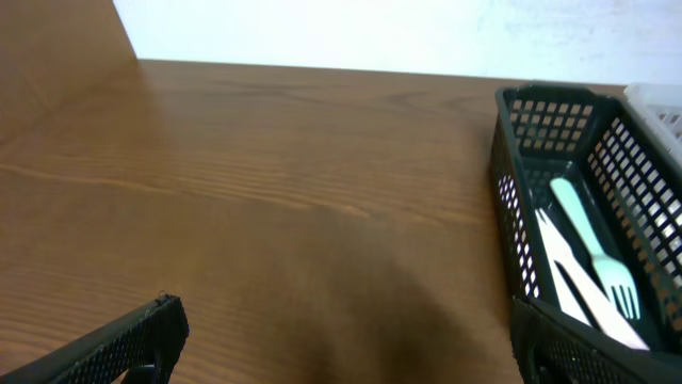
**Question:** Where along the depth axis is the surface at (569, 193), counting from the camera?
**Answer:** 360 mm

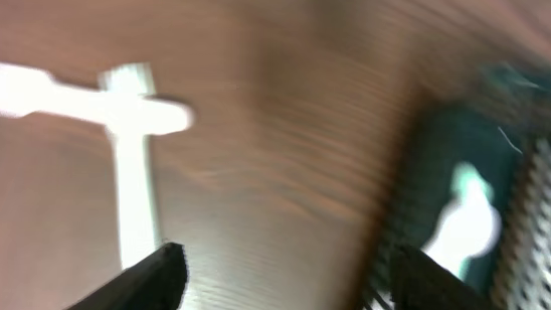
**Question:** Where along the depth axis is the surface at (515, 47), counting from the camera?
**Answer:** 295 mm

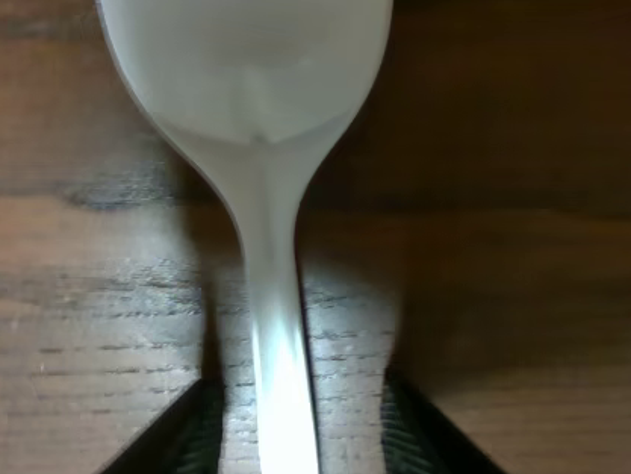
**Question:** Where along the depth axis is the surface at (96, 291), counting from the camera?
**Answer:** 87 mm

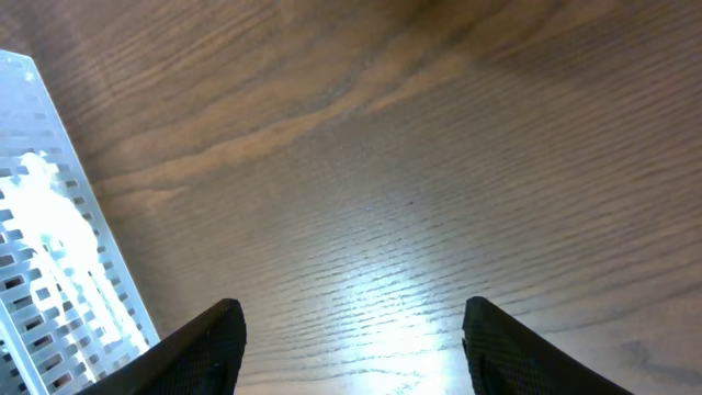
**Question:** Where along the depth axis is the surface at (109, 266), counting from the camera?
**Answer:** 273 mm

